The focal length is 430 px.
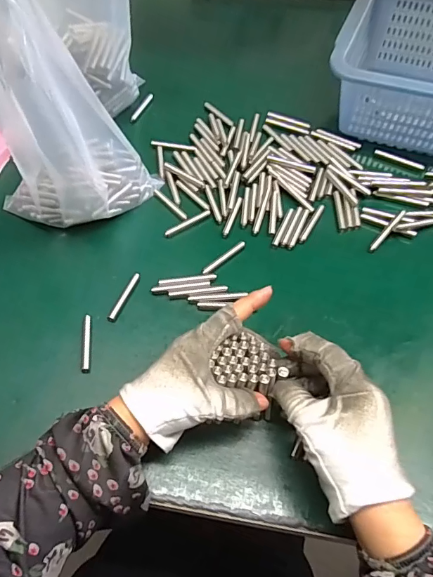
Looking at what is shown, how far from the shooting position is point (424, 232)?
0.508 m

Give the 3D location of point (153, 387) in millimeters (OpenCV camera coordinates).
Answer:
(-47, 74, 315)

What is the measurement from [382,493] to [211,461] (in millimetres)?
131

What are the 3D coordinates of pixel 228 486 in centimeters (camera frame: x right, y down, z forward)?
(0.9, 15.7, 33.1)

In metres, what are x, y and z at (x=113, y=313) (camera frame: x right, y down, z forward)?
(-0.102, 0.026, 0.421)

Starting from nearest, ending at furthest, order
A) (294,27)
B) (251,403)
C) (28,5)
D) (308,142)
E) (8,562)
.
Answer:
(8,562), (251,403), (28,5), (308,142), (294,27)

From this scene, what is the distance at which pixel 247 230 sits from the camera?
0.497 m

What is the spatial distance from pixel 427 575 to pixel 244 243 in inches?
12.96

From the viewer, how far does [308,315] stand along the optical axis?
0.435 m

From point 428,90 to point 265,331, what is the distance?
0.342 meters

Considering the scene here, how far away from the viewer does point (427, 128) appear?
0.573 m

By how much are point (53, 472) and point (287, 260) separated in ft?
1.022

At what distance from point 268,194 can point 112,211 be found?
18.2cm

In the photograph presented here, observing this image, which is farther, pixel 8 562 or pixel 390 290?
pixel 390 290

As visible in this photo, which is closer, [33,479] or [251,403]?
[33,479]

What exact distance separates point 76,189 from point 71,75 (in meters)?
0.103

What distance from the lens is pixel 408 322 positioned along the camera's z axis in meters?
0.438

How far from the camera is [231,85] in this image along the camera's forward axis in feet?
2.537

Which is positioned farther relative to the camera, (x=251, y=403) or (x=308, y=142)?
(x=308, y=142)

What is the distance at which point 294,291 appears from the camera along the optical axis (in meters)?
0.451

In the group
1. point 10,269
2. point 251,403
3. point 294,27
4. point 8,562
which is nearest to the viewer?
point 8,562

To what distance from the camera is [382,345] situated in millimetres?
420

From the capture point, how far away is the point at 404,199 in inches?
21.14
